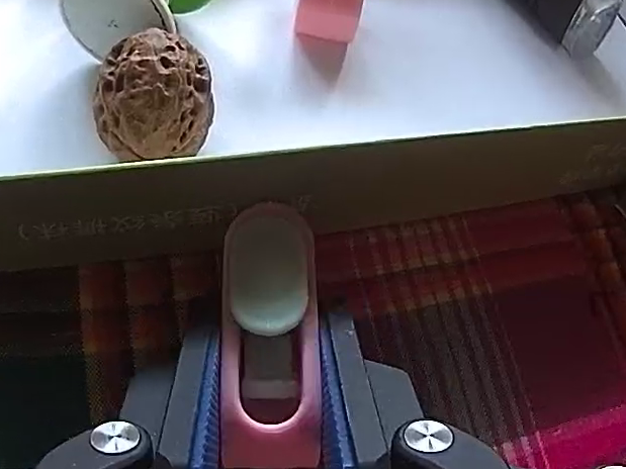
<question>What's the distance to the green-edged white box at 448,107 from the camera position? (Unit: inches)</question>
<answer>6.8</answer>
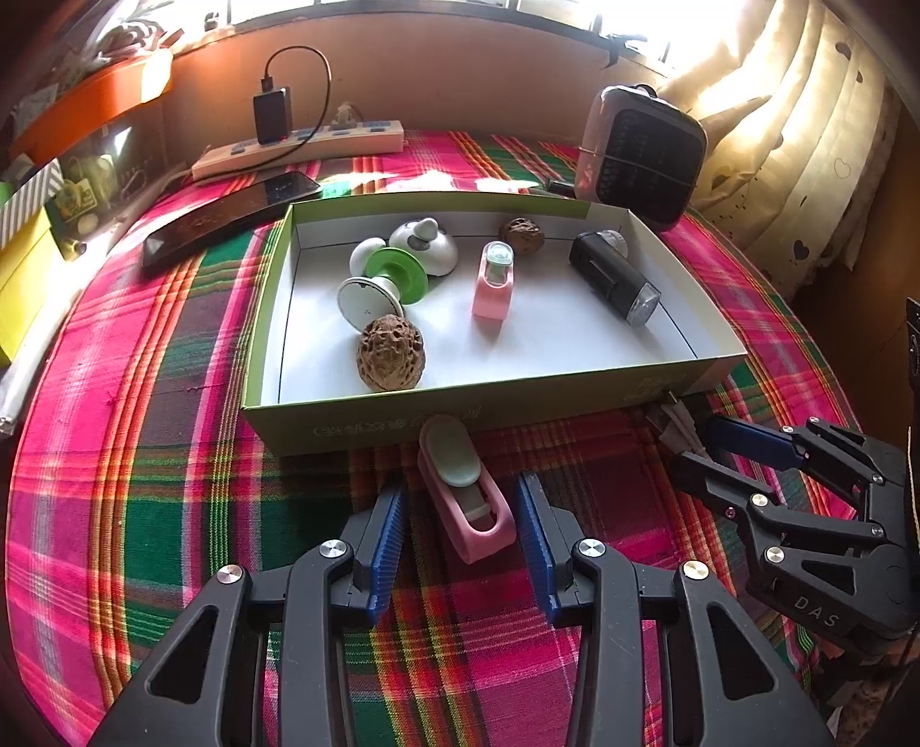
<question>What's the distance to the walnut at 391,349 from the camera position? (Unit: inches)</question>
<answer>5.0</answer>
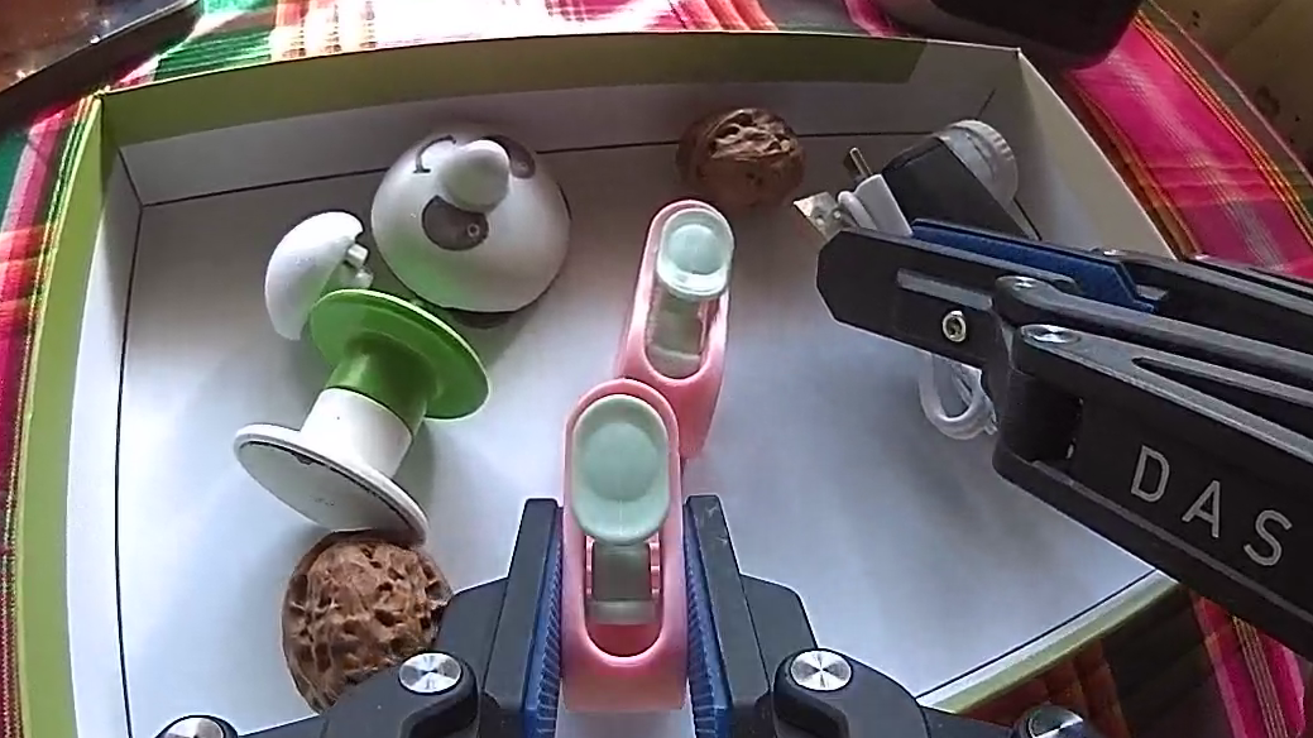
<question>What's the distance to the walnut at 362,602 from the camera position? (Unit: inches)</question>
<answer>3.8</answer>
